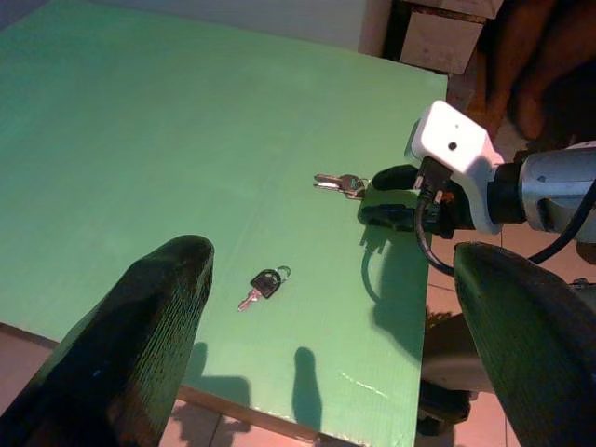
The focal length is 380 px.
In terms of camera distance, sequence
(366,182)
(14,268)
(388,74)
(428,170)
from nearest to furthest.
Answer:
(428,170) < (14,268) < (366,182) < (388,74)

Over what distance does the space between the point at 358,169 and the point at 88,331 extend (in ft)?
1.149

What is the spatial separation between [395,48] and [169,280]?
103.0 centimetres

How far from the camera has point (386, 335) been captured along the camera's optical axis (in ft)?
0.948

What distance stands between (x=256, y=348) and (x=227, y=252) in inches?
3.37

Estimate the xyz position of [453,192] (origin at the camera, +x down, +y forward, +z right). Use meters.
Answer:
(-0.029, 0.289, 0.116)

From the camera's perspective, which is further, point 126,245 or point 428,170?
point 126,245

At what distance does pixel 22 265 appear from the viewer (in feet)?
0.980

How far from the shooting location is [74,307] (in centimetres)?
28.2

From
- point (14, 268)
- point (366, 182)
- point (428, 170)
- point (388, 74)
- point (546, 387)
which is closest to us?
point (546, 387)

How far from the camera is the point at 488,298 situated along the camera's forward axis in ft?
0.275

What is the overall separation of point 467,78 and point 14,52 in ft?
3.117

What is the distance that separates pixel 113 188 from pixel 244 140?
0.139m

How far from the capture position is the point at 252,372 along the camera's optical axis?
0.266 m

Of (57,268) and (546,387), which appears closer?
(546,387)

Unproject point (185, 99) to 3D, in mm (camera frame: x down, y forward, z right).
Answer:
(-152, 435, -136)

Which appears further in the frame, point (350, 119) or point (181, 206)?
point (350, 119)

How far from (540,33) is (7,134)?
1.156 metres

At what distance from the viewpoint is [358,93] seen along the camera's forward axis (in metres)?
0.464

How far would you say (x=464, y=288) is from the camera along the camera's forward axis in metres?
0.097

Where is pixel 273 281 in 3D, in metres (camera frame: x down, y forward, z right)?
(0.042, 0.305, -0.024)

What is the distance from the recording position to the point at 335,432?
24.8 cm

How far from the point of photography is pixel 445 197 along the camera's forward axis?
30.1cm
